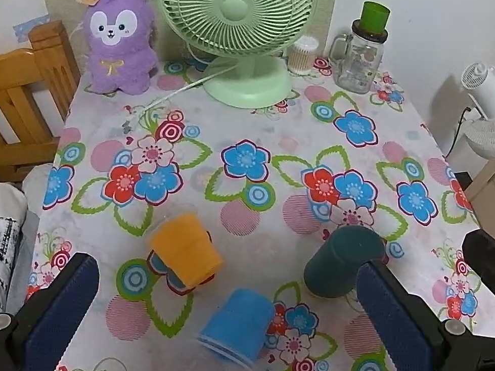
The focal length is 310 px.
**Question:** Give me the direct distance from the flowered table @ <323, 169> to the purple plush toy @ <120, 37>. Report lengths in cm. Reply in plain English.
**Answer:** The real-world distance between the flowered table @ <323, 169> and the purple plush toy @ <120, 37> is approximately 41.1 cm.

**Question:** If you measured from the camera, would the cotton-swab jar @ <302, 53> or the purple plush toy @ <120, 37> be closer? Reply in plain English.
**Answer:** Of the cotton-swab jar @ <302, 53> and the purple plush toy @ <120, 37>, the one in front from the camera's view is the purple plush toy.

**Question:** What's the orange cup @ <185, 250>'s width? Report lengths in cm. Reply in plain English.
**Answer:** The real width of the orange cup @ <185, 250> is roughly 6.0 cm.

